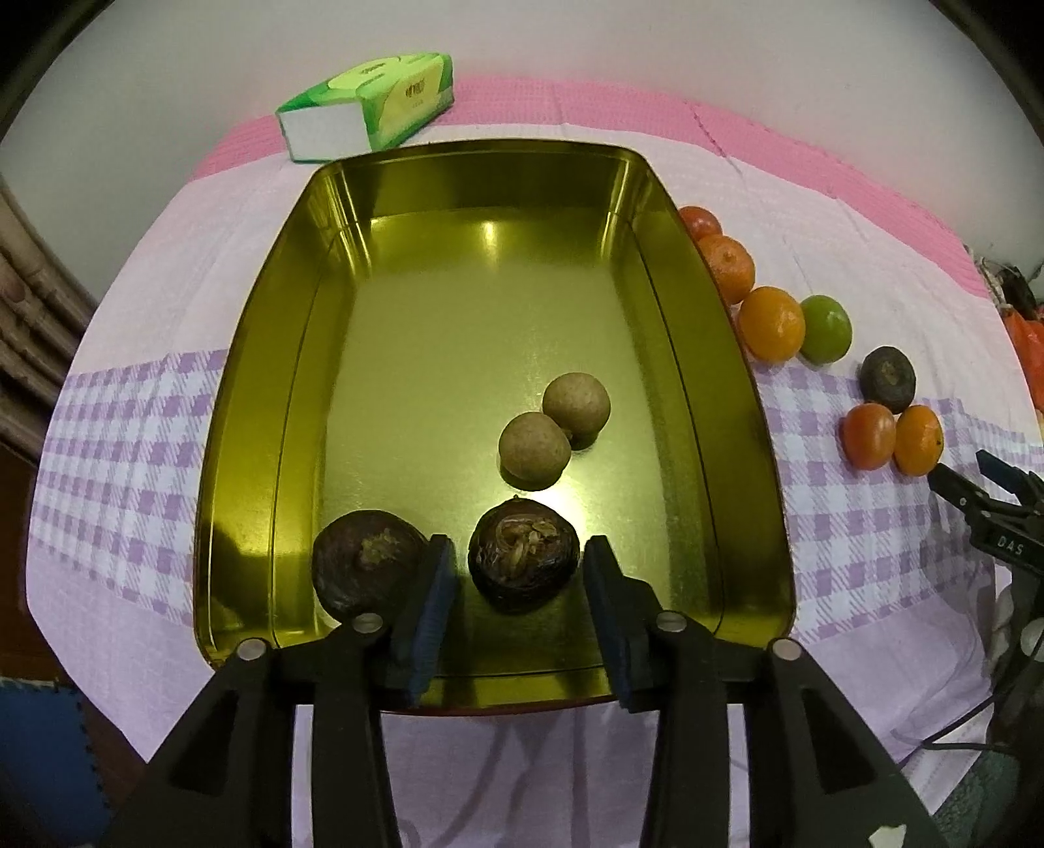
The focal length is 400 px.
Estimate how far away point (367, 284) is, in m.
0.180
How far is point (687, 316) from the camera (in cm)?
15.3
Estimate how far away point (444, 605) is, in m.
0.100
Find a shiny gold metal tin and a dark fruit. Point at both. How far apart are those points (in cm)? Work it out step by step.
Shiny gold metal tin: pixel (425, 287), depth: about 18.0 cm
Dark fruit: pixel (523, 552), depth: about 11.6 cm
Offset across the image: about 11.7 cm
Depth offset = 18.0 - 11.6 = 6.4 cm
Distance = sqrt(offset across the image^2 + depth offset^2) = sqrt(11.7^2 + 6.4^2) = 13.3 cm
